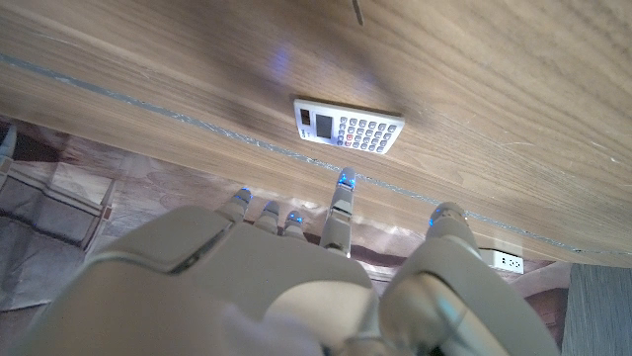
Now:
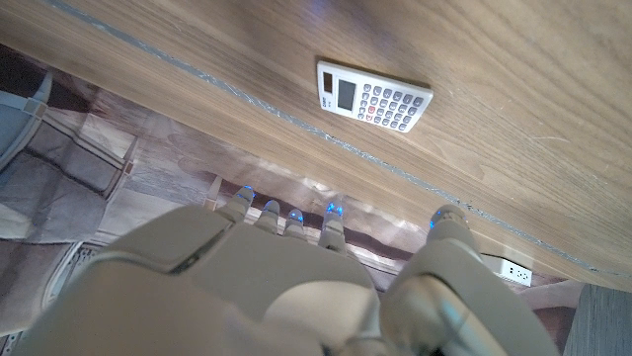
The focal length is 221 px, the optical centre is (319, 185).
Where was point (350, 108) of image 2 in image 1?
[328, 136]
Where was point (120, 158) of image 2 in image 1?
[97, 204]
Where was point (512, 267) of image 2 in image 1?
[503, 257]
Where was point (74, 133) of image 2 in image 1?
[44, 185]
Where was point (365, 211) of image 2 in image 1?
[356, 222]
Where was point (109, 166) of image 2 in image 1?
[85, 214]
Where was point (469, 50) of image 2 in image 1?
[430, 77]
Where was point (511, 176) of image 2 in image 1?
[487, 178]
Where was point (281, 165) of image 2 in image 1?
[268, 189]
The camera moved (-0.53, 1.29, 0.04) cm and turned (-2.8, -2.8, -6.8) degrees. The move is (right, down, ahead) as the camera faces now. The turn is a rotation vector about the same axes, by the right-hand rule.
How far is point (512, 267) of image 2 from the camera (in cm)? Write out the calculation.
Match in image 1: (503, 257)
Lens distortion: small, but non-square pixels can throw off triangulation
Depth by eye ≈ 65.6 cm
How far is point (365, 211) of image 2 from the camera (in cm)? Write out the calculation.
Match in image 1: (356, 222)
Lens distortion: small
Corrected for the turn = (356, 222) rotated by (2.8, 2.8, 6.8) degrees = (363, 216)
Shift in y = 216 − 211 = 5 px, too small to triangulate
Depth by eye ≈ 59.4 cm
